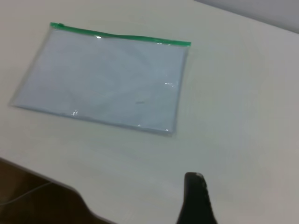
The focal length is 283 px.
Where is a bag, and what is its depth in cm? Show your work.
Location: (102, 79)
Edge pixels: (32, 62), (180, 89)
Apparent size = √((180 − 32)² + (89 − 62)²) = 150 px
True size ≈ 31.3 cm
Depth = focal length × true size / apparent size = 283 × 31.3 / 150 = 59.1 cm
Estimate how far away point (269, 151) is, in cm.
52.9
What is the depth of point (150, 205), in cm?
46.0
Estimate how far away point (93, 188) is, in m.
0.468
